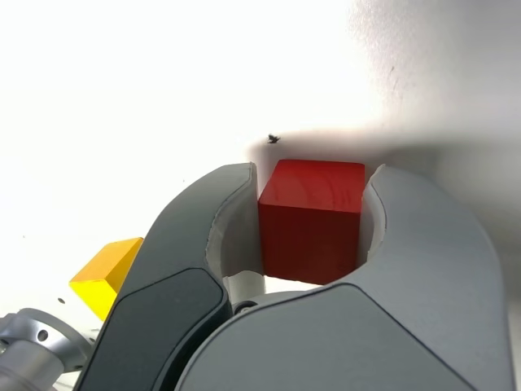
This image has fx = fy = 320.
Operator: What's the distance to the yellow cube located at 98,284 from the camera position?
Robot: I'd estimate 7.7 inches.
